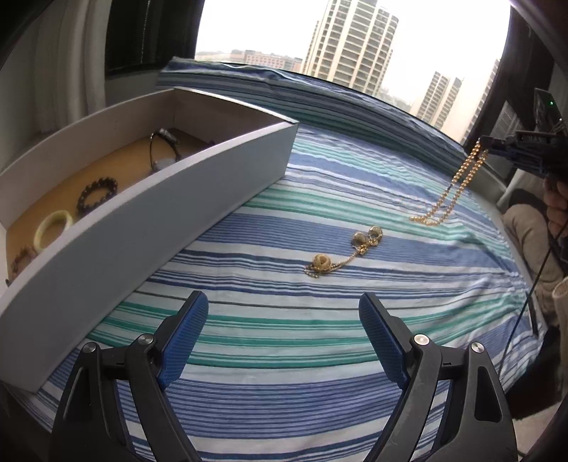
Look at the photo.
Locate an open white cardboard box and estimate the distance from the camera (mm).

149,213, 154 millimetres

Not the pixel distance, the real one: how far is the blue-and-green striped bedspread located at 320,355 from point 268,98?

I'd say 609 millimetres.

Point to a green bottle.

I can't spot any green bottle.

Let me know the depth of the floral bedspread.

I don't see any floral bedspread in this image.

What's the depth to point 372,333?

Depth: 93 millimetres.

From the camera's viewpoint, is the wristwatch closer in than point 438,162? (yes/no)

Yes.

